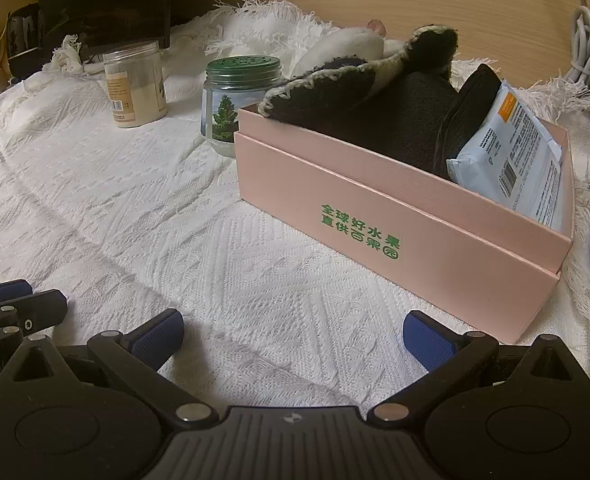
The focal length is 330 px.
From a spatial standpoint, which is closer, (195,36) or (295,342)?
(295,342)

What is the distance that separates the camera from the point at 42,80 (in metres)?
0.490

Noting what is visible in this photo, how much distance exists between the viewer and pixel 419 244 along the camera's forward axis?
149 millimetres

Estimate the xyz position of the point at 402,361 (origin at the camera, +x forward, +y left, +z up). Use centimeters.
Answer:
(13.6, -4.7, -5.4)

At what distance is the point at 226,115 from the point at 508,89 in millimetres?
211

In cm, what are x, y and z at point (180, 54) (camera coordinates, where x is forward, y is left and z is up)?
(43.5, 17.6, 28.3)

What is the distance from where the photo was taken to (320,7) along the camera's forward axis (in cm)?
36.5

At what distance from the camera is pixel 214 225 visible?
21.0 centimetres

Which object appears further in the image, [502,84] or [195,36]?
[195,36]

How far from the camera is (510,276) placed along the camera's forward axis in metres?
0.119

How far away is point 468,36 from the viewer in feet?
0.932

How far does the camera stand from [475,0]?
0.254m

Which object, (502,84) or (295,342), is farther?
(502,84)

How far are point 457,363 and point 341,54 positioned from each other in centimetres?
16.3

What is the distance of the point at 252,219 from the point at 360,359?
115 millimetres

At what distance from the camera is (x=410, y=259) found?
15.7 cm

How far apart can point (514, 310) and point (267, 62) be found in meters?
0.251

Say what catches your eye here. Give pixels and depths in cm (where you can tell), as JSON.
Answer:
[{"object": "white cable", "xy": [586, 47]}, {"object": "pink cardboard box", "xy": [379, 219], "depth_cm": 16.0}, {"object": "tree label", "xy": [239, 101]}, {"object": "pale blue soft pack", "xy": [514, 156], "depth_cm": 14.8}]
